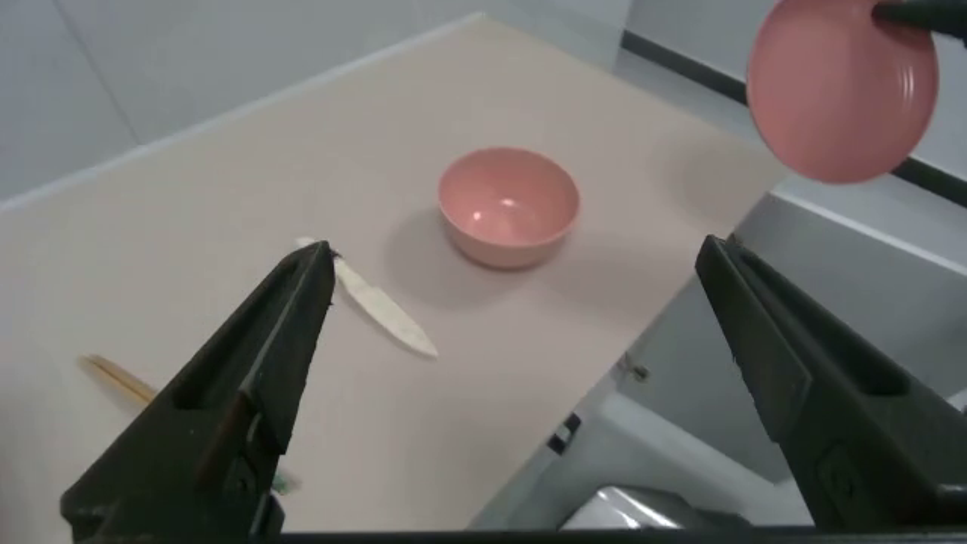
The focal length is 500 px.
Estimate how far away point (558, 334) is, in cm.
49.0
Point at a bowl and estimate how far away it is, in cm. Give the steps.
Location: (509, 204)
Edges: (441, 208), (577, 208)
Apparent span = 577 - 441 = 136 px
Actual span ~ 14.1 cm
Depth = focal length * actual span / apparent span = 500 * 14.1 / 136 = 51.8 cm
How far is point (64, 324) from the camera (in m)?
0.453
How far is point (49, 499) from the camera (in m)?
0.363
